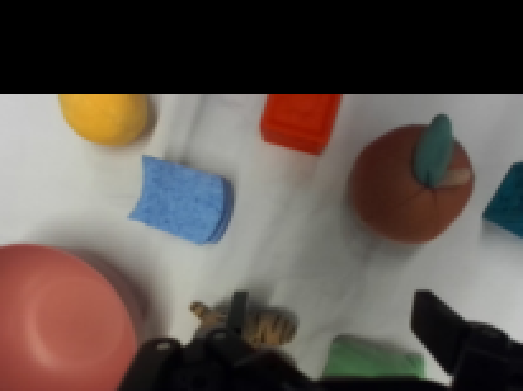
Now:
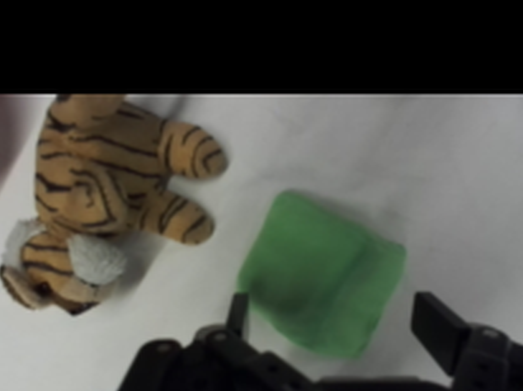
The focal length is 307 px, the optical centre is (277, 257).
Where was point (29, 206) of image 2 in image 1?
hidden
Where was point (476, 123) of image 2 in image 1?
[451, 270]
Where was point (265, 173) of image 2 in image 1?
[323, 327]
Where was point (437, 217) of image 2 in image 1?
hidden
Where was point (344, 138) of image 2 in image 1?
[368, 296]
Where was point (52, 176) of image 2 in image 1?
hidden
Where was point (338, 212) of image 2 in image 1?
[375, 341]
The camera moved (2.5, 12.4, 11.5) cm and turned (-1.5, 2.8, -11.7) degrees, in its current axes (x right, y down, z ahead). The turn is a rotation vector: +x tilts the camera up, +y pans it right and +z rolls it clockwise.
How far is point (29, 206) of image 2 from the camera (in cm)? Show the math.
Match in image 1: hidden, so can't triangulate
Depth ~ 20.2 cm
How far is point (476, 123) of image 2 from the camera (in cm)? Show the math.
Match in image 1: (451, 270)
Lens distortion: small
With the camera's turn undone = (451, 270) rotated by (1.5, -2.8, 11.7) degrees = (426, 294)
Shift in y = 294 - 123 = 171 px
Pixels from centre = 294 - 257 = 37 px
Depth = (focal length * move down - pixels from centre * move ahead) / shift = (307 * 12.4 - 37 * 11.5) / 171 = (3806.8 - 425.5) / 171 = 3381.3 / 171 = 19.8 cm
